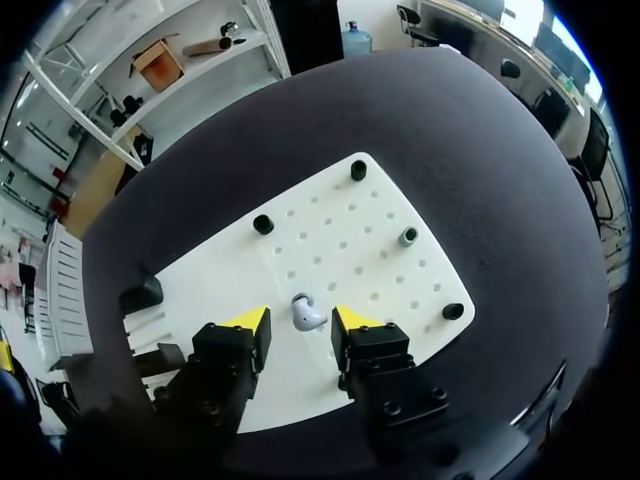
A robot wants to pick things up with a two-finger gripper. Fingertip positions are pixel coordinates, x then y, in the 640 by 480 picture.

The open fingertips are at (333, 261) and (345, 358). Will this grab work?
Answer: No

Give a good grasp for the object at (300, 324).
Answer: [[304, 282], [323, 342]]

